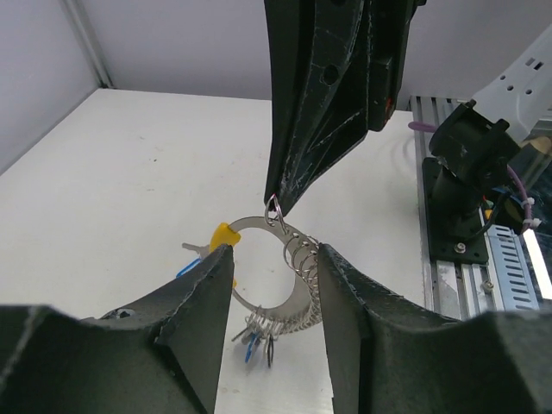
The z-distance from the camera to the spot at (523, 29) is 57.7 centimetres.
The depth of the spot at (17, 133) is 63.0 centimetres.
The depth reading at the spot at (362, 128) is 21.3 centimetres.
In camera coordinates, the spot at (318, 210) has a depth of 49.9 centimetres.
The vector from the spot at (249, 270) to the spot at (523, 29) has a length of 61.8 centimetres.
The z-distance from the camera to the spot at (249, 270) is 43.5 centimetres.
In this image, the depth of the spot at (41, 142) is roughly 64.6 centimetres.
